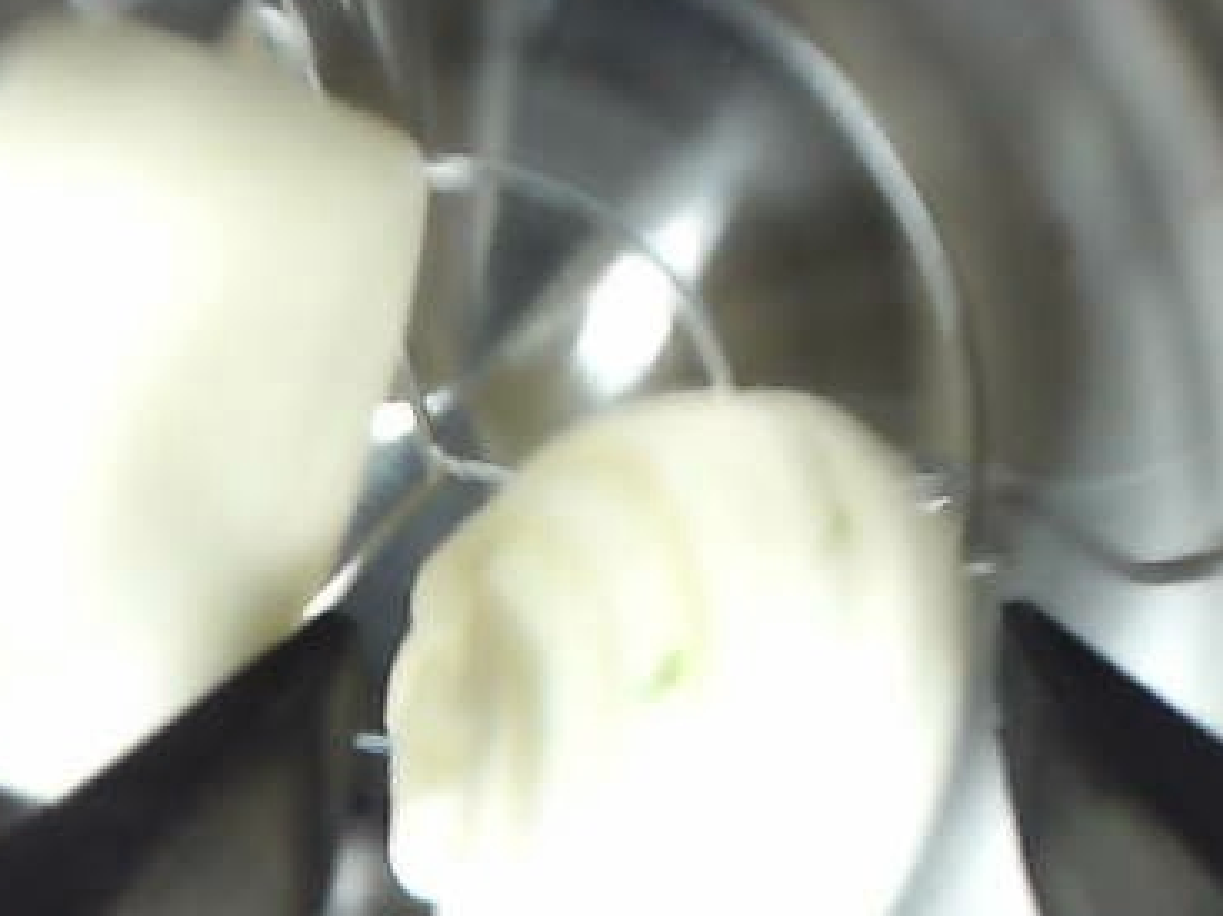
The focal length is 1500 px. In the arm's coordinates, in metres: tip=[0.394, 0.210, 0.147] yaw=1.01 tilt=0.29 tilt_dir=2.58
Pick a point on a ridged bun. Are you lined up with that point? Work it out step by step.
Ridged bun: at (684, 704)
Spot straight below the gripper: (688, 658)
Gap right in the picture ≈ 0.000 m
Gap up in the picture ≈ -0.001 m
Picture right, in the arm's axes = (cos(yaw), sin(yaw)) = (cos(1.01), sin(1.01)) = (0.532, 0.847)
Picture up, in the arm's axes = (-sin(yaw), cos(yaw)) = (-0.847, 0.532)
Move = gap right × picture right + gap up × picture up = 0.000 × (0.532, 0.847) + (-0.001) × (-0.847, 0.532) = (0.001, -0.001) m
New position = tip + move = (0.394, 0.210) + (0.001, -0.001) = (0.395, 0.209) m
Distance to move = √(0.001² + (-0.001)²) = 0.001 m
Lined up (within 0.02 m)? 0.001 < 0.02, so yes
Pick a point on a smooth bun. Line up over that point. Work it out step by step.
Smooth bun: at (88, 404)
Spot straight below the gripper: (688, 658)
Gap right in the picture ≈ -0.044 m
Gap up in the picture ≈ 0.022 m
Picture right, in the arm's axes = (cos(yaw), sin(yaw)) = (cos(1.01), sin(1.01)) = (0.532, 0.847)
Picture up, in the arm's axes = (-sin(yaw), cos(yaw)) = (-0.847, 0.532)
Move = gap right × picture right + gap up × picture up = -0.044 × (0.532, 0.847) + 0.022 × (-0.847, 0.532) = (-0.042, -0.026) m
New position = tip + move = (0.394, 0.210) + (-0.042, -0.026) = (0.352, 0.184) m
Distance to move = √((-0.042)² + (-0.026)²) = 0.049 m
Lined up already (within 0.02 m)? 0.049 ≥ 0.02, so no
